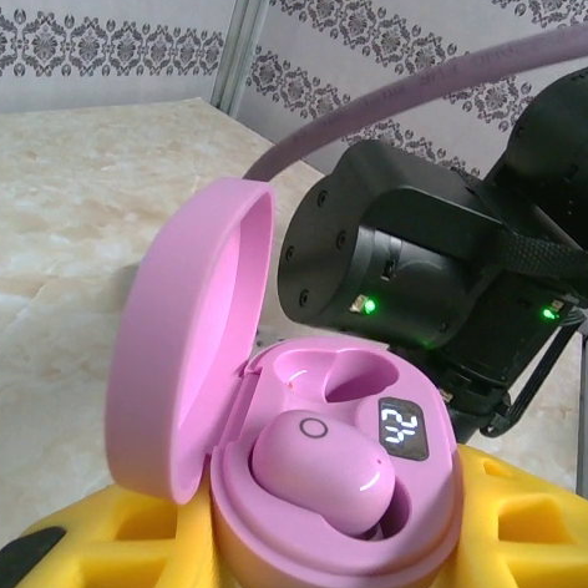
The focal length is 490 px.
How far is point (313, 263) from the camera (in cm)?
17.7
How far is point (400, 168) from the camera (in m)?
0.159
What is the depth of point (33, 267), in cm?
38.4
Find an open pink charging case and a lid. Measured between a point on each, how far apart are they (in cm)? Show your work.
Open pink charging case: at (340, 559), depth ≈ 6.1 cm
Lid: at (184, 346), depth ≈ 5.7 cm
Difference across the image ≈ 3.3 cm
Depth difference = 6.1 - 5.7 = 0.4 cm
Total distance = sqrt(difference across the image^2 + depth difference^2) = sqrt(3.3^2 + 0.4^2) = 3.3 cm
